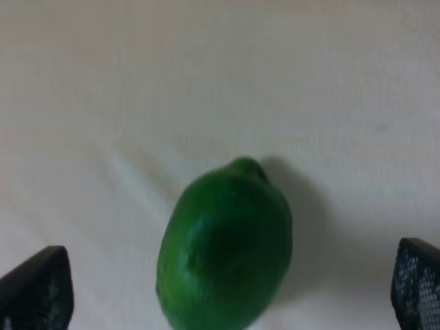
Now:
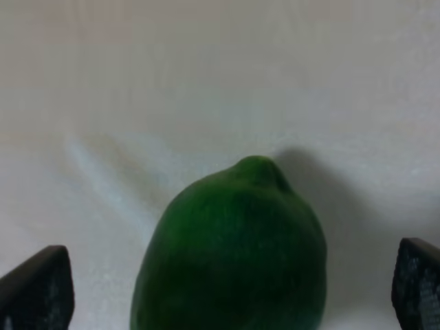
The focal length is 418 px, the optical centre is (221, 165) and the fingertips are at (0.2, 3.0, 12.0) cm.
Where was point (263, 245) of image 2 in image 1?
[251, 208]
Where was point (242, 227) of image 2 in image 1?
[236, 198]
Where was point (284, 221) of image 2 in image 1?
[265, 195]
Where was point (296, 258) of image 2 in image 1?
[274, 218]
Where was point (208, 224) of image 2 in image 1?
[215, 194]
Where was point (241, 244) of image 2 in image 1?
[236, 206]
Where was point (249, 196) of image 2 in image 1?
[241, 177]
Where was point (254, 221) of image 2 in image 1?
[244, 193]
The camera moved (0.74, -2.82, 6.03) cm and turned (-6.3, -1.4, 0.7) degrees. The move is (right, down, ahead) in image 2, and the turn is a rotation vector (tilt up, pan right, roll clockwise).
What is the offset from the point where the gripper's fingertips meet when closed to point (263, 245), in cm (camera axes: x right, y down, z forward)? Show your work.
Match in image 1: (251, 208)
Lens distortion: small
Corrected for the turn = (251, 208) rotated by (6.3, 1.4, -0.7) degrees = (261, 161)
Parallax in y = 161 - 245 = -84 px
Pixels from centre = 161 - 165 = -4 px
Depth = (focal length × move down - pixels from centre × move ahead) / parallax = (418 × (-2.82) - (-4) × 6.03) / (-84) = (-1178.76 - (-24.12)) / (-84) = -1154.64 / (-84) = 13.7 cm
Right of the camera = (x - centre x) × depth / focal length = (263 - 221) × 13.7 / 418 = 1.4 cm
Down from the camera = (y - centre y) × depth / focal length = (245 - 165) × 13.7 / 418 = 2.6 cm
Offset = (right, down, depth) - fingertips = (1.4, 2.6, 13.7) - (0.2, 3.0, 12.0) = (1.2, -0.4, 1.7) cm
Is that point where the fingertips would close? no
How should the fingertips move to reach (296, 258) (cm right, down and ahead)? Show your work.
Match in image 1: (274, 218)
Lens distortion: small
Corrected for the turn = (274, 218) rotated by (6.3, 1.4, -0.7) degrees = (284, 171)
Parallax in y = 171 - 258 = -87 px
Pixels from centre = 171 - 165 = 6 px
Depth = (focal length × move down - pixels from centre × move ahead) / parallax = (418 × (-2.82) - 6 × 6.03) / (-87) = (-1178.76 - 36.18) / (-87) = -1214.94 / (-87) = 14.0 cm
Right of the camera = (x - centre x) × depth / focal length = (296 - 221) × 14.0 / 418 = 2.5 cm
Down from the camera = (y - centre y) × depth / focal length = (258 - 165) × 14.0 / 418 = 3.1 cm
Offset = (right, down, depth) - fingertips = (2.5, 3.1, 14.0) - (0.2, 3.0, 12.0) = (2.3, 0.1, 2.0) cm
Is that point where the fingertips would close? no
